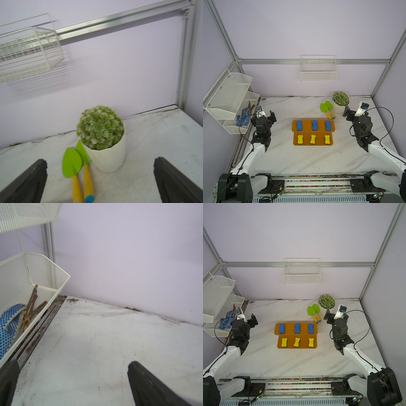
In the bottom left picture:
- the spot at pixel 3,227-the spot at pixel 12,376 closer to camera: The spot at pixel 12,376
- the spot at pixel 155,294 observed depth: 478 mm
- which farther the spot at pixel 39,379 or the spot at pixel 121,264: The spot at pixel 121,264
- Euclidean distance the spot at pixel 155,294 to the spot at pixel 121,264: 163 mm
- the spot at pixel 131,257 depth value: 417 mm
- distance from the spot at pixel 111,329 to the spot at pixel 12,376: 368 mm
- line length the spot at pixel 131,257 to the spot at pixel 39,379: 441 mm
